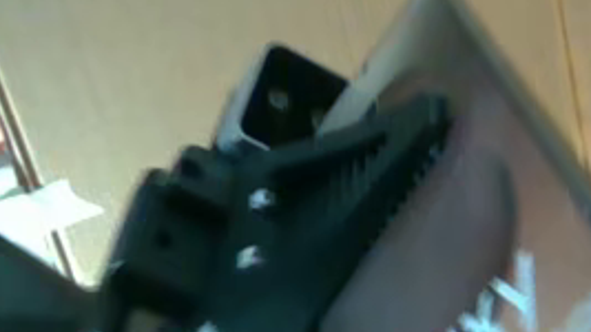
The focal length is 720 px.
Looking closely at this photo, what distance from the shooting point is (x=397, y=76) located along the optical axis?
7.52 inches

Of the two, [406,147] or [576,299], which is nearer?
[576,299]

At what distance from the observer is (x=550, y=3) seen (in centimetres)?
70.9

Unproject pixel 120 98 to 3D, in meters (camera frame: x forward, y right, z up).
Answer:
(0.743, -0.180, 0.071)

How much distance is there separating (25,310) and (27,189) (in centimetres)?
58.2

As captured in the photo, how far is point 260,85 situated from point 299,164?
6.7 centimetres

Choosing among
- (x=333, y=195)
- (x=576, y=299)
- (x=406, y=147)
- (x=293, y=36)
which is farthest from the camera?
(x=293, y=36)

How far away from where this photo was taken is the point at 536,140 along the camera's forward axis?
121 millimetres

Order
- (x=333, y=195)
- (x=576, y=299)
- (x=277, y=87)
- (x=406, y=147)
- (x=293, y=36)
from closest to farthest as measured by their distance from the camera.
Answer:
(x=576, y=299)
(x=406, y=147)
(x=333, y=195)
(x=277, y=87)
(x=293, y=36)

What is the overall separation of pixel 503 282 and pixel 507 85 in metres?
0.041

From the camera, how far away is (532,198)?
0.116 meters

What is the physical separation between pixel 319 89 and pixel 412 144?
106mm

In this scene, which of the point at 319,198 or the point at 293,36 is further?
the point at 293,36

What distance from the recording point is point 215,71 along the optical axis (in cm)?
73.3

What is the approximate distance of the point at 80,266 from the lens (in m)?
0.820

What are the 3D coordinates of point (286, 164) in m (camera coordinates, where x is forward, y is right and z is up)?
(0.188, -0.002, 0.001)

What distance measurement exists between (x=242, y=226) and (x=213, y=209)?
1.2 centimetres

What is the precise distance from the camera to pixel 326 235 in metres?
0.160

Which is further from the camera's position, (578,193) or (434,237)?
(434,237)

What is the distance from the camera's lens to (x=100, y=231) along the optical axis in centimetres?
80.3

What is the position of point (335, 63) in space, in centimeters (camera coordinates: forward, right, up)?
(73.2, 4.1, 10.7)

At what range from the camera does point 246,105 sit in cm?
24.1

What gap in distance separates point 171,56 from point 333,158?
1.884 feet
